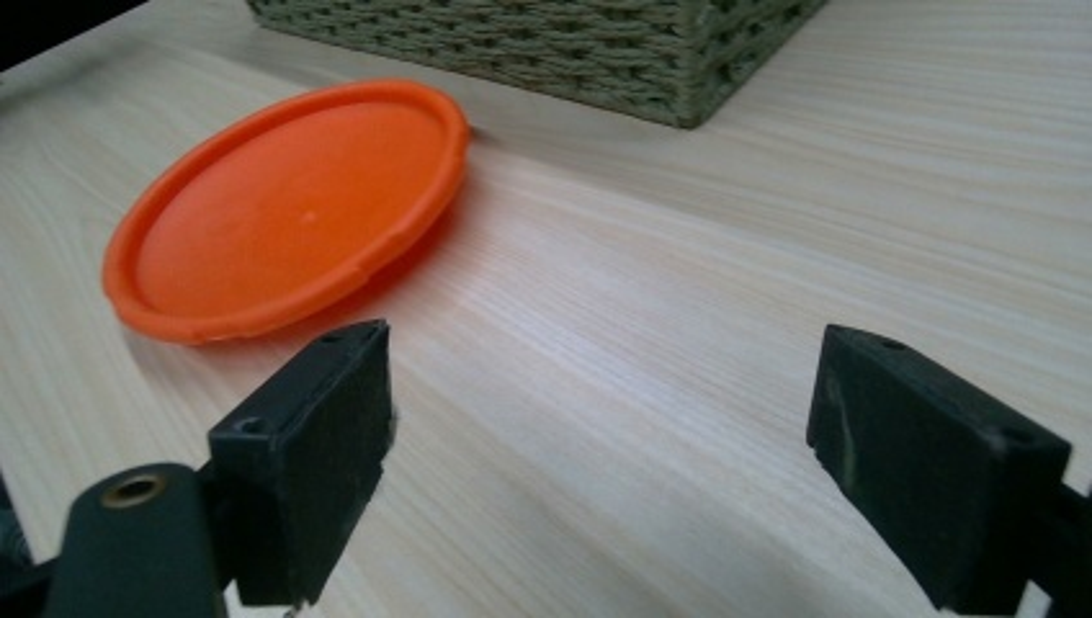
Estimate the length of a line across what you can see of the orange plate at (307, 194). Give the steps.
Actual size ≈ 14.2 cm
Edges: (117, 308), (459, 113)
Apparent size = sqrt((459 - 117)^2 + (308 - 113)^2) = 394 px
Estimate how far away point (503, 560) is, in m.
0.130
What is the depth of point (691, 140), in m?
0.216
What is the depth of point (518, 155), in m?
0.236
